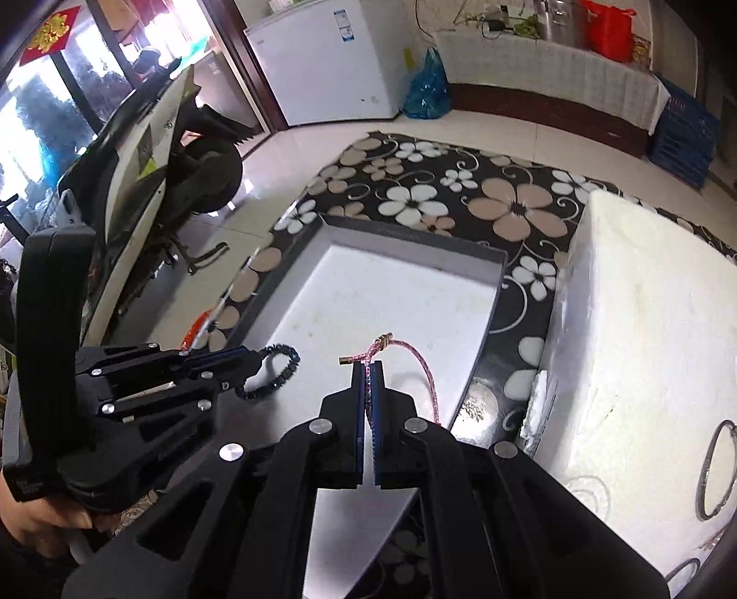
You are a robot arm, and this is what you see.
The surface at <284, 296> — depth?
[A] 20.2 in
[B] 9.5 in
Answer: [B] 9.5 in
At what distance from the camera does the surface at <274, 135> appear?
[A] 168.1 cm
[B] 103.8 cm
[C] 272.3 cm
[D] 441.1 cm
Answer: [A] 168.1 cm
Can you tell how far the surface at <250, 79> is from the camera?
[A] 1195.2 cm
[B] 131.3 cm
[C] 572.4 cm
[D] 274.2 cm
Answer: [B] 131.3 cm
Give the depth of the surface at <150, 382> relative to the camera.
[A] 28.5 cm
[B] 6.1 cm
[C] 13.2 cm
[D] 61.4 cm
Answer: [C] 13.2 cm
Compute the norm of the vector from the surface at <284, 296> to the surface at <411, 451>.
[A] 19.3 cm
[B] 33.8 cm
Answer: [A] 19.3 cm
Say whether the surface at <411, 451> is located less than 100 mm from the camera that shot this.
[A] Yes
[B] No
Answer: [A] Yes
